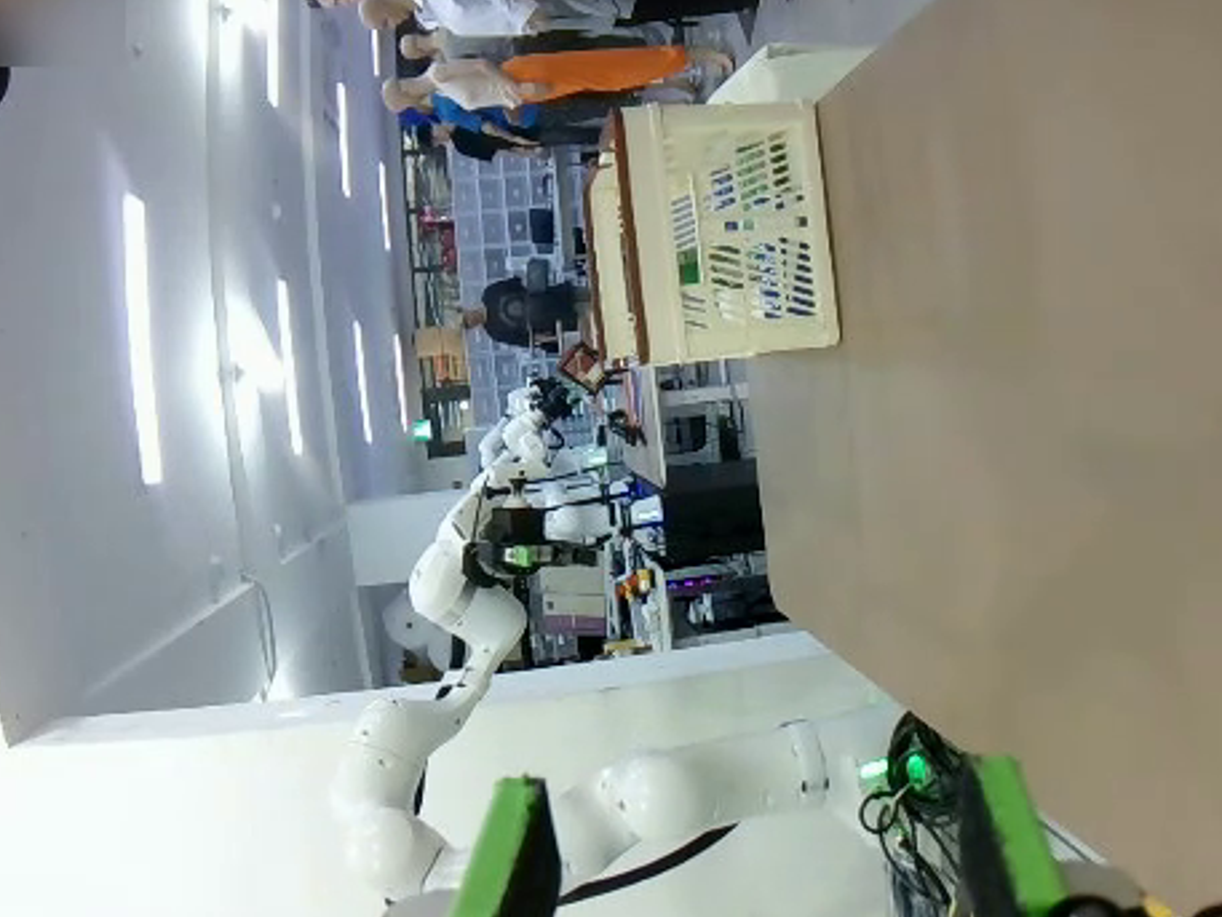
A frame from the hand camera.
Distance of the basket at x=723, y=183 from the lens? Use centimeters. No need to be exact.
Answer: 85 cm.
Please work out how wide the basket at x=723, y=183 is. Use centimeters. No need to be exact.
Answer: 18 cm.
